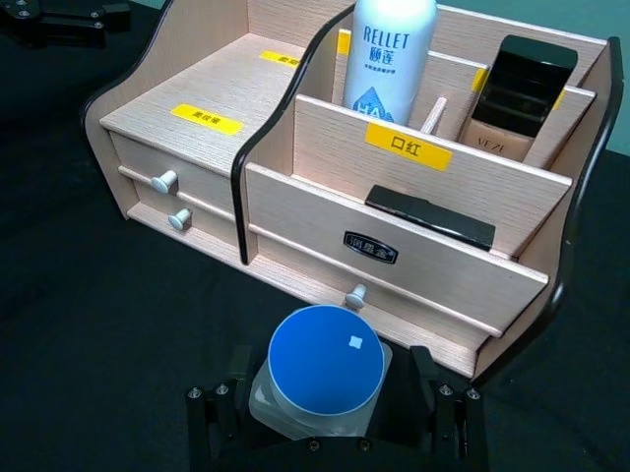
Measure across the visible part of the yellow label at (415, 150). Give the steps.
True span: about 5.0 cm
Edges: (367, 131), (449, 163)
Span in the image = sqrt((449 - 367)^2 + (163 - 131)^2) = 88 px
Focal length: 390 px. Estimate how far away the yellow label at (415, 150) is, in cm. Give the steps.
Distance = focal length * true span / span in the image = 390 * 5.0 / 88 = 22.2 cm
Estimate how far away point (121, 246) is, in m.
0.282
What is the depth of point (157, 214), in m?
0.296
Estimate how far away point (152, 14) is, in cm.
58.0
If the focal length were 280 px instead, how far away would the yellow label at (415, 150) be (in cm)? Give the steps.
Distance = focal length * true span / span in the image = 280 * 5.0 / 88 = 15.9 cm
